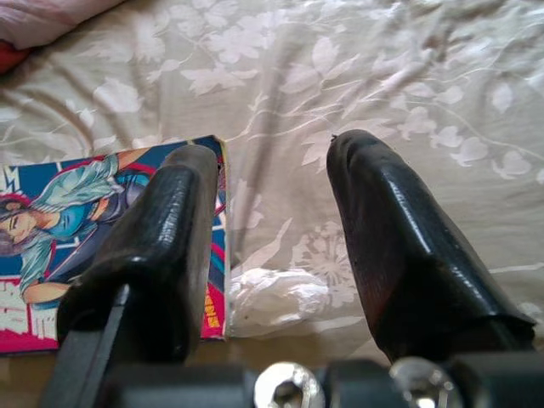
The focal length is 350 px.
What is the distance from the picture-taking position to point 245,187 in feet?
0.86

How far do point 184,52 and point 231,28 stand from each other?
0.178 ft

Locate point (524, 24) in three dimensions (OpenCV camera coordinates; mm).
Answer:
(231, -161, 310)

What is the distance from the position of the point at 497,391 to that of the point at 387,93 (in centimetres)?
27.8

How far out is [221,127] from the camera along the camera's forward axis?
0.955 feet

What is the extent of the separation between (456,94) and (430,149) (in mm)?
62

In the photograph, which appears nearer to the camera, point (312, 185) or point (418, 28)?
point (312, 185)

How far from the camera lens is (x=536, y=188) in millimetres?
240

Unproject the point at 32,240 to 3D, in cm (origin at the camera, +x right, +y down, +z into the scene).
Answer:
(-17.4, 2.9, 24.6)

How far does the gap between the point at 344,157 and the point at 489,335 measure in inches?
1.97

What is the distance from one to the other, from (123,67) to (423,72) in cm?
28.6

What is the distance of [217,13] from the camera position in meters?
0.36

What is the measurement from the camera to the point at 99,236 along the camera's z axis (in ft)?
0.79

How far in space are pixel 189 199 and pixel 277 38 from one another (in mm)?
306

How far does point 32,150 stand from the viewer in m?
0.30

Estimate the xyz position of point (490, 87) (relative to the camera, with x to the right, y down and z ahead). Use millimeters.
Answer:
(183, -95, 283)

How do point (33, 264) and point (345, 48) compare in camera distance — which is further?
point (345, 48)

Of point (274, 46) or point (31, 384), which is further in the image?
point (274, 46)

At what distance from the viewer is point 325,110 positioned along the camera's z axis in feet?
0.95

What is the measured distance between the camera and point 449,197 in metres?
0.24

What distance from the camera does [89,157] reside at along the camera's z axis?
274 mm
